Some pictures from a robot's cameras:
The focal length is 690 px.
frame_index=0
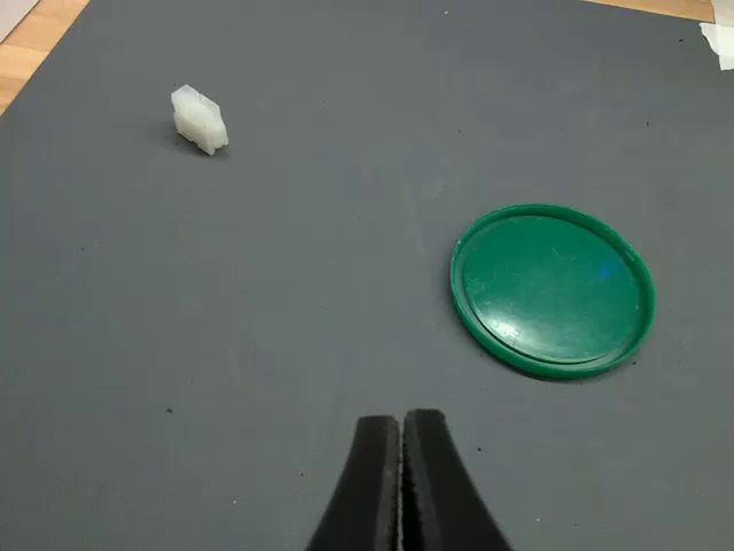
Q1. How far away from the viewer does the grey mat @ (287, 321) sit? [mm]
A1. Approx. 285 millimeters

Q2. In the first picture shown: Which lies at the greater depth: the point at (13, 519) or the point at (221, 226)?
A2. The point at (221, 226)

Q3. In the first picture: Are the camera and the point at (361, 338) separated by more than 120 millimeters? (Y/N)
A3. Y

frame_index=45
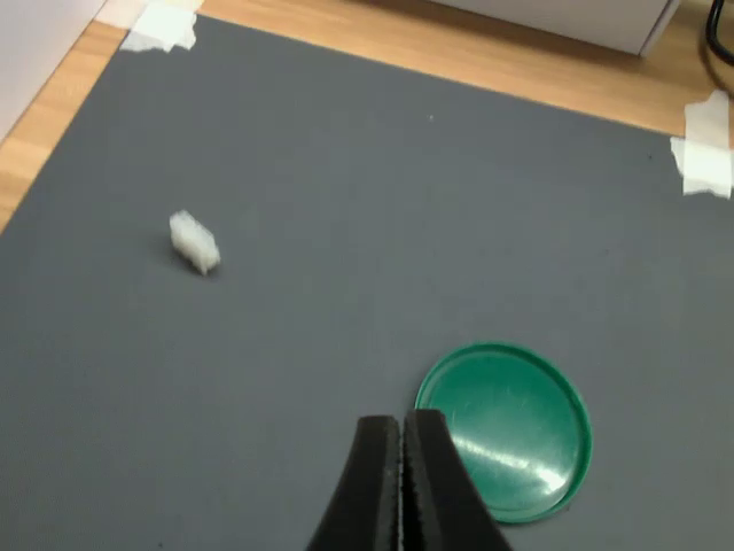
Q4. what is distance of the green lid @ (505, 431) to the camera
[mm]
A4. Approx. 331 millimeters

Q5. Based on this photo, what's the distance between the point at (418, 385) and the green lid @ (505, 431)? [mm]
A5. Approx. 46 millimeters

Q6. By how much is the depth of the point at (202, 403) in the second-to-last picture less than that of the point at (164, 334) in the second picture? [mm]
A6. 81 millimeters

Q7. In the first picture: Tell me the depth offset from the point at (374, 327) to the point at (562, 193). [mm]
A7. Approx. 45 millimeters

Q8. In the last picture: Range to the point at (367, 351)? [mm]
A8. Approx. 348 millimeters

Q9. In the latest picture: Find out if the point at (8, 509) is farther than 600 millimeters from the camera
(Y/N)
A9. N

